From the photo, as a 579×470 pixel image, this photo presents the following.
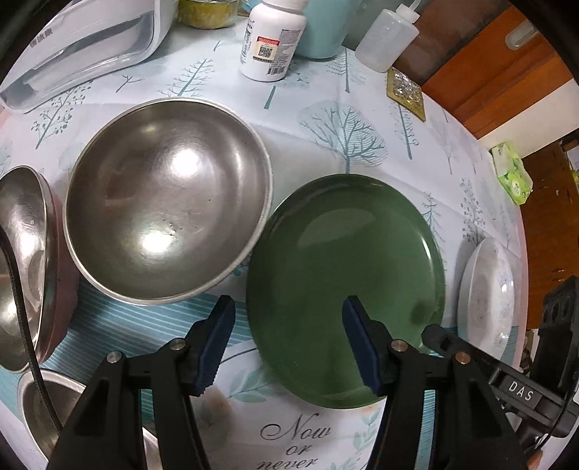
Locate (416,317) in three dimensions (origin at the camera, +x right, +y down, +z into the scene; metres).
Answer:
(0.113, 0.072, 0.171)

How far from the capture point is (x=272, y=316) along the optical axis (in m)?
0.135

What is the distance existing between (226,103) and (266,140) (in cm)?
5.5

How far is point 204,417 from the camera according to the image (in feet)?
0.370

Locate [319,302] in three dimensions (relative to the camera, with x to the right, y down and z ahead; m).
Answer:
(0.021, 0.046, 0.150)

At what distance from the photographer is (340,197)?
0.166 metres

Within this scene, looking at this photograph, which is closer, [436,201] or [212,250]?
[212,250]

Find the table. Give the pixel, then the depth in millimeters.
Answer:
[362,140], 208 millimeters

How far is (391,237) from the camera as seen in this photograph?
0.179m

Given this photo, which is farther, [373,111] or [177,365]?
[373,111]

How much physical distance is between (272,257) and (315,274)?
0.108 ft

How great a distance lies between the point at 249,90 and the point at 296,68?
2.98 inches

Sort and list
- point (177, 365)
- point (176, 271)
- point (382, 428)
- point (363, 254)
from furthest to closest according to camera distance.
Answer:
point (363, 254) → point (176, 271) → point (177, 365) → point (382, 428)

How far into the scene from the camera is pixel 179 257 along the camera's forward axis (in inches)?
4.41

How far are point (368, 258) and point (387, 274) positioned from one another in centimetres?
2.3

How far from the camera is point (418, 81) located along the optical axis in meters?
0.315

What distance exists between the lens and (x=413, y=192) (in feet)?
0.699

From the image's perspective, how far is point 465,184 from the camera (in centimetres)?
26.1
